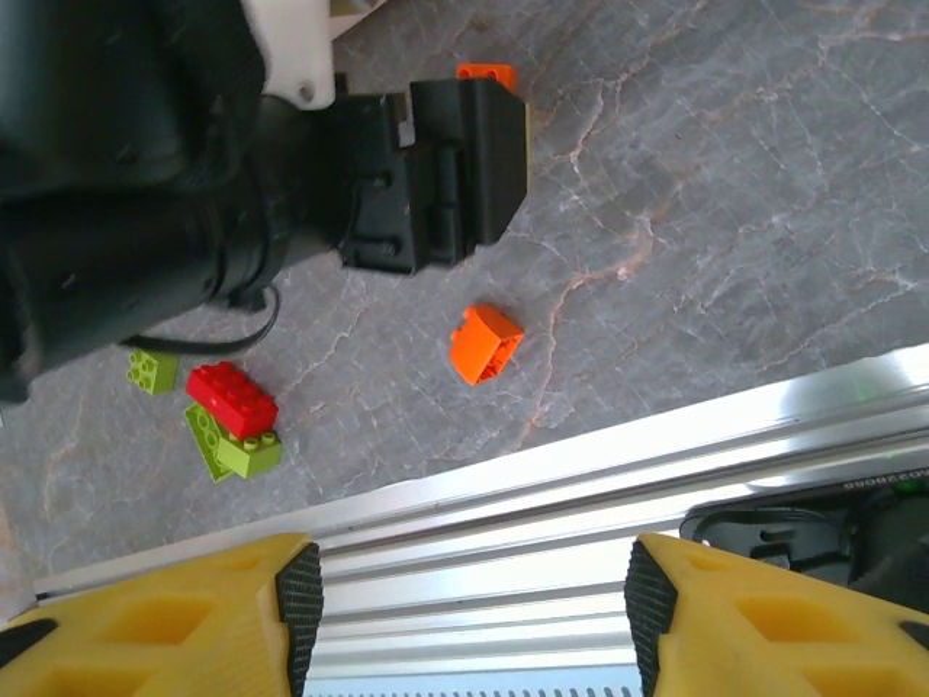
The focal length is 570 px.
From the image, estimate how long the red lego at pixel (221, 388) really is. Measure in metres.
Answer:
roughly 0.067 metres
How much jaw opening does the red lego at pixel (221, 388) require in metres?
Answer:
roughly 0.036 metres
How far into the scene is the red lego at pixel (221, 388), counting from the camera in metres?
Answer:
roughly 0.409 metres
